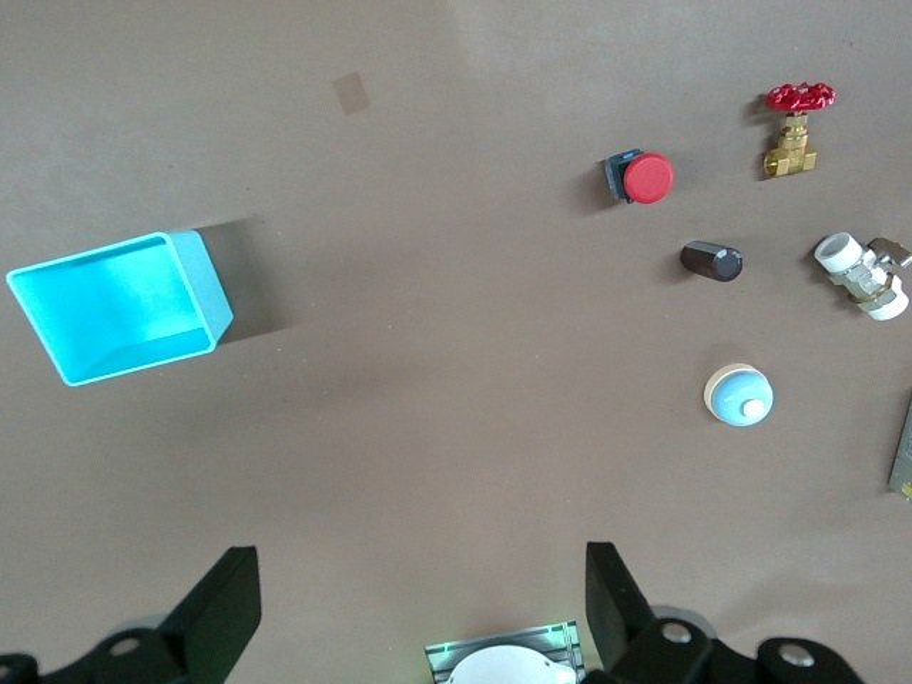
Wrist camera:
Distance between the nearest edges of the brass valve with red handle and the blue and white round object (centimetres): 18.5
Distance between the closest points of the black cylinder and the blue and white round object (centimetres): 11.4
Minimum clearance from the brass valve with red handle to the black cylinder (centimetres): 7.4
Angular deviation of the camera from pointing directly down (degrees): 20
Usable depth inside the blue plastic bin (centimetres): 6.9
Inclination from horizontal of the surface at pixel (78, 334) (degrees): 86
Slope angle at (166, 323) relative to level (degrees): 2
